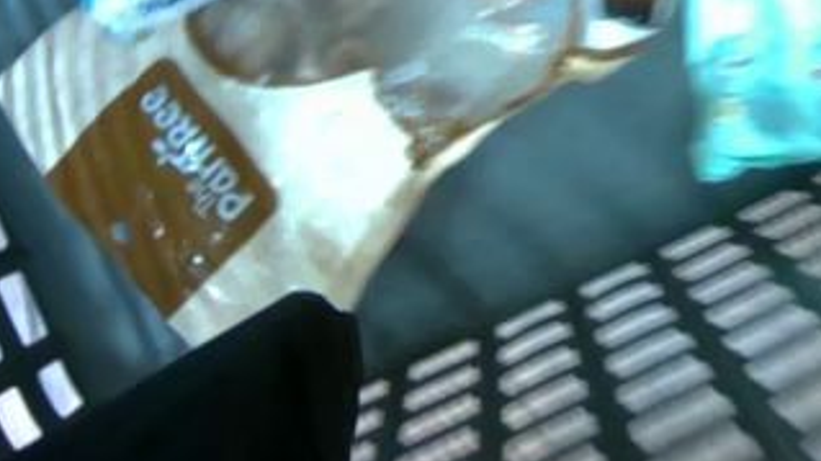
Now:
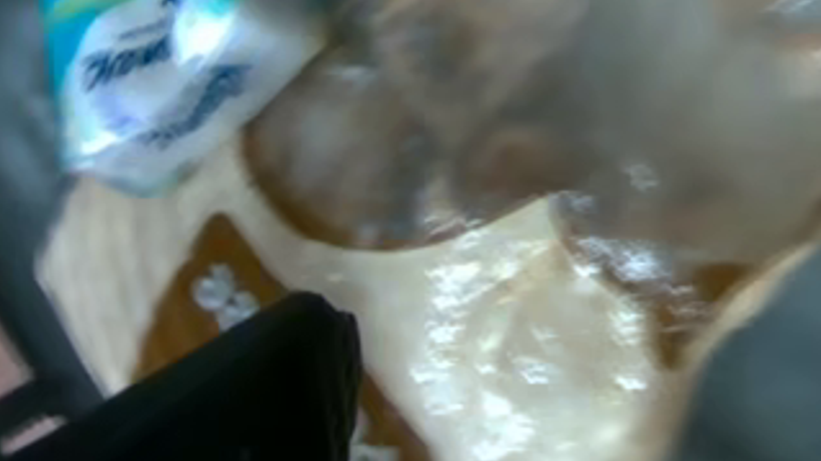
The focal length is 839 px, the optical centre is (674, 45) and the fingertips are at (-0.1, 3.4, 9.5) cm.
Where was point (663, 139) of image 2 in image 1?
[434, 56]
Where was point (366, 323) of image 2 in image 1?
[251, 125]
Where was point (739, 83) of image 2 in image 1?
[477, 37]
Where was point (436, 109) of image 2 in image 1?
[311, 23]
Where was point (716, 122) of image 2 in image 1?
[463, 53]
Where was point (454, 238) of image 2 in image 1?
[313, 85]
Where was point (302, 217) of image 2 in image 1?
[224, 66]
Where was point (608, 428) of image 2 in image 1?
[377, 196]
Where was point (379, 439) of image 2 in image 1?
[243, 190]
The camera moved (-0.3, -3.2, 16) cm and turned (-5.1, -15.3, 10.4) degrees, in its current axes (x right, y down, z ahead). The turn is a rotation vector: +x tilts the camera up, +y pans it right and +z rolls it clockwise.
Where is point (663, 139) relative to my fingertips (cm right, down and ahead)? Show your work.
Match in image 1: (434, 56)
Lens distortion: small
Corrected for the turn = (434, 56) rotated by (5.1, 15.3, -10.4) degrees = (662, 4)
Disparity in y = 4 − 139 = -135 px
Pixels from centre = 4 − 45 = -41 px
Depth = (focal length × move down − pixels from centre × move ahead) / disparity = (839 × (-3.2) − (-41) × 16) / (-135) = (-2684.8 − (-656)) / (-135) = -2028.8 / (-135) = 15.0 cm
Right of the camera = (x − centre x) × depth / focal length = (663 − 674) × 15.0 / 839 = -0.2 cm
Down from the camera = (y − centre y) × depth / focal length = (139 − 45) × 15.0 / 839 = 1.7 cm
From the fingertips = (right, down, depth) − fingertips = (-0.2, 1.7, 15.0) − (-0.1, 3.4, 9.5) = (-0.1, -1.7, 5.5) cm
Would the fingertips close on that exact spot? no
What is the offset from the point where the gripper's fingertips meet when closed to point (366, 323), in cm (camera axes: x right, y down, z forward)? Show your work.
Match in image 1: (251, 125)
Lens distortion: small
Corrected for the turn = (251, 125) rotated by (5.1, 15.3, -10.4) degrees = (517, 95)
Disparity in y = 95 − 323 = -228 px
Pixels from centre = 95 − 45 = 50 px
Depth = (focal length × move down − pixels from centre × move ahead) / disparity = (839 × (-3.2) − 50 × 16) / (-228) = (-2684.8 − 800) / (-228) = -3484.8 / (-228) = 15.3 cm
Right of the camera = (x − centre x) × depth / focal length = (366 − 674) × 15.3 / 839 = -5.6 cm
Down from the camera = (y − centre y) × depth / focal length = (323 − 45) × 15.3 / 839 = 5.1 cm
From the fingertips = (right, down, depth) − fingertips = (-5.6, 5.1, 15.3) − (-0.1, 3.4, 9.5) = (-5.5, 1.7, 5.8) cm
Would the fingertips close on that exact spot? no
